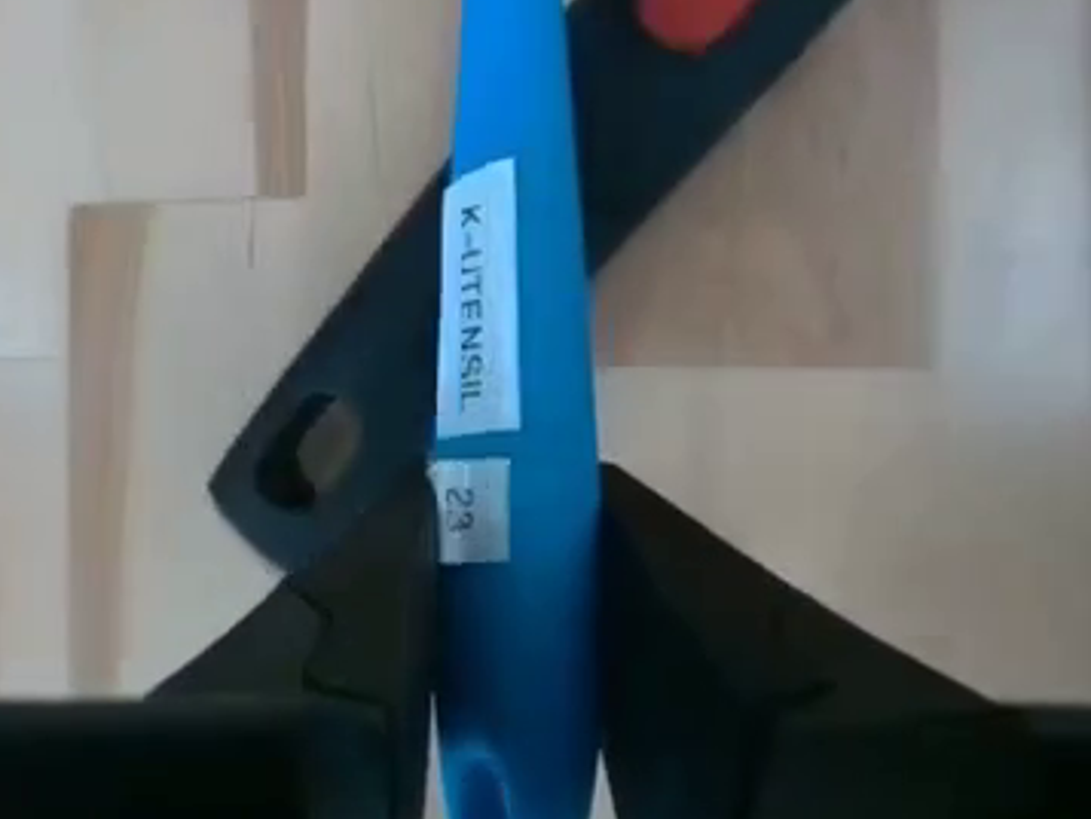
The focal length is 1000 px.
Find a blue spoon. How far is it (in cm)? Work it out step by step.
Position in the image: (505, 239)
Edges: (441, 328), (588, 328)
Size in the image = 588 - 441 = 147 px
True size: about 1.4 cm
Distance = focal length * true size / size in the image = 1000 * 1.4 / 147 = 9.5 cm
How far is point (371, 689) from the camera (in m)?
0.061
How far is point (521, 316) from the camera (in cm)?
9.3
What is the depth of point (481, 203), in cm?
9.6
